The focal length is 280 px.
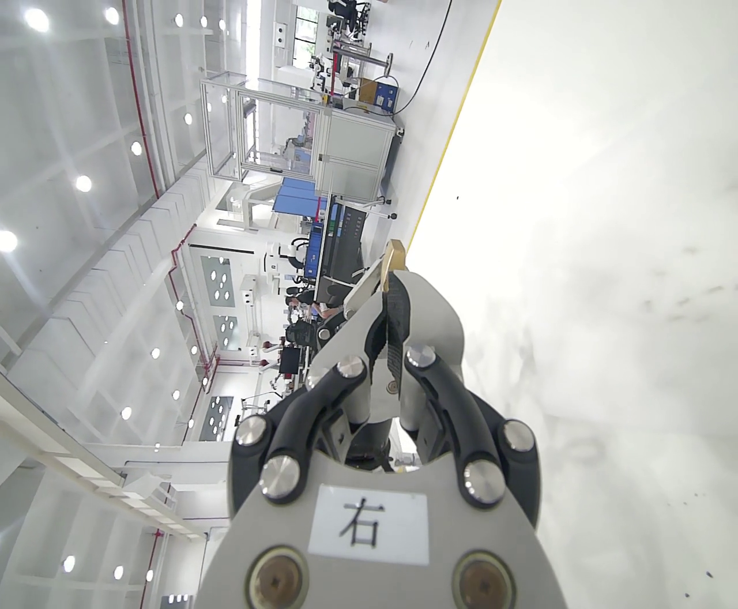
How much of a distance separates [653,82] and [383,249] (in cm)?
297.5

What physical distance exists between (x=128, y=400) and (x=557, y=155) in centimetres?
536.6

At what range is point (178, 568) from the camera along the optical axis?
13.015 ft

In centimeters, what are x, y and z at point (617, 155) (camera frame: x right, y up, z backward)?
(17.7, 9.5, -19.0)

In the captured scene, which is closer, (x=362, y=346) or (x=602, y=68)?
(x=362, y=346)

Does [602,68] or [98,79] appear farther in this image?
[98,79]

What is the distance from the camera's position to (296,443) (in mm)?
64

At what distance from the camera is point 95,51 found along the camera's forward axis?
2.587m

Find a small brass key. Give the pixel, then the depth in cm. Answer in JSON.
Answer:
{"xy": [395, 257], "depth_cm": 17.5}

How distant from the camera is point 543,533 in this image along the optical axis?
22.1 cm

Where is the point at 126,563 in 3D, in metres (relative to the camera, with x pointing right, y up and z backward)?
(-3.701, -4.162, -3.501)

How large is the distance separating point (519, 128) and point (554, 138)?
0.058 m

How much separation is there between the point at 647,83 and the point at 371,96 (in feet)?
11.816

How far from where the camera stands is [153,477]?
11.239 ft

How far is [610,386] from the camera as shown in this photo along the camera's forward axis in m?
0.185

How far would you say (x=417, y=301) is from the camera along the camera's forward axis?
105 millimetres

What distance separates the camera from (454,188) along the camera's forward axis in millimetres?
410
